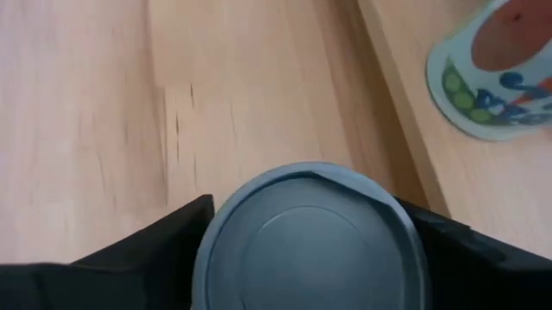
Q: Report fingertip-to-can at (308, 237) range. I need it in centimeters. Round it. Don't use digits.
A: three centimetres
